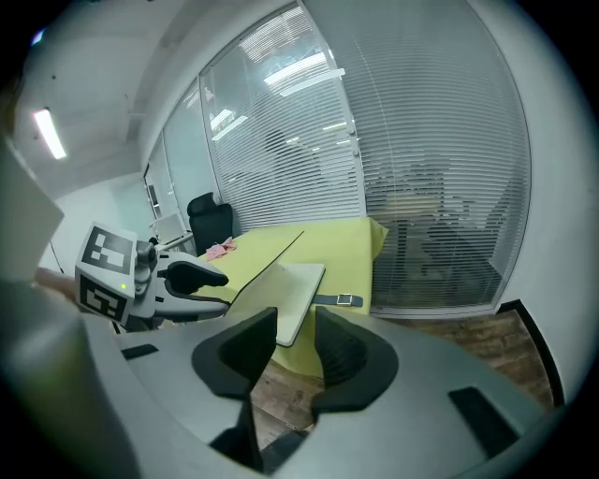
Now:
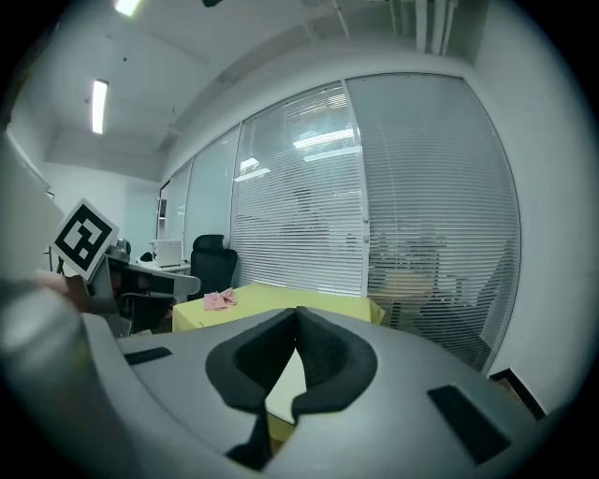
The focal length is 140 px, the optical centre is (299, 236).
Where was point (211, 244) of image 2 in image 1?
[203, 205]
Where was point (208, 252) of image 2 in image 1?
[203, 213]
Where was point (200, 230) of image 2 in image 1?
[191, 197]
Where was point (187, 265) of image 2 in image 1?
[190, 233]
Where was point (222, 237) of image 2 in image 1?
[211, 194]
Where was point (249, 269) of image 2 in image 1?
[246, 217]
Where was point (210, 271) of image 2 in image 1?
[211, 231]
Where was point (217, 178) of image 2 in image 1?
[190, 139]
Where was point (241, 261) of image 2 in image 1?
[237, 212]
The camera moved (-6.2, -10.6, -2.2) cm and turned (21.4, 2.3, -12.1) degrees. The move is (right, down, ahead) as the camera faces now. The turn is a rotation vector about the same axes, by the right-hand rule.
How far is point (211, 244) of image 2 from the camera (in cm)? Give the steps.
Same point in image 1: (203, 205)
Lens distortion: too large to triangulate
Depth by eye ≈ 107.4 cm
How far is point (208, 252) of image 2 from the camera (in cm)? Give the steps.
Same point in image 1: (203, 213)
Lens distortion: too large to triangulate
Depth by eye ≈ 108.4 cm
